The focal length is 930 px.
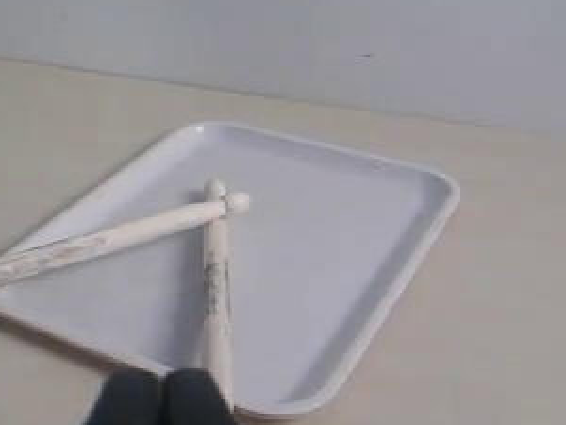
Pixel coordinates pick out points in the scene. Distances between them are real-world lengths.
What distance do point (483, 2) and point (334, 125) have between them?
0.126 metres

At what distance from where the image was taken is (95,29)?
72.1 centimetres

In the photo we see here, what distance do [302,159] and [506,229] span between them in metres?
0.134

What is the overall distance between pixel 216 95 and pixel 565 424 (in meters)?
0.374

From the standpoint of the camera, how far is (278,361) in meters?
0.436

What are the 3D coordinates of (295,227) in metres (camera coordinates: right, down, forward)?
(0.007, 0.009, 0.543)

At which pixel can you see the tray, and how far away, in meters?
[346, 274], 0.503 meters

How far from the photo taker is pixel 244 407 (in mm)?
403

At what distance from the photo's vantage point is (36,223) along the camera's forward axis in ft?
1.740

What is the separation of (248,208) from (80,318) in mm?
140

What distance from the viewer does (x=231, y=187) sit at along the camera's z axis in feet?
1.896

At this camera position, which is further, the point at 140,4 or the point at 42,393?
the point at 140,4

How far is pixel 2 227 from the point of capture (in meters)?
0.526

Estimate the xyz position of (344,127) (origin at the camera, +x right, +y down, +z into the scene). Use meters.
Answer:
(0.043, -0.060, 0.665)

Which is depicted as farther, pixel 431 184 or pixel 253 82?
pixel 253 82

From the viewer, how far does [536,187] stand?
60.3 centimetres

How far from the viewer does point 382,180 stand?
597 millimetres

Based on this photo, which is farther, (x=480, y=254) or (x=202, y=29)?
(x=202, y=29)
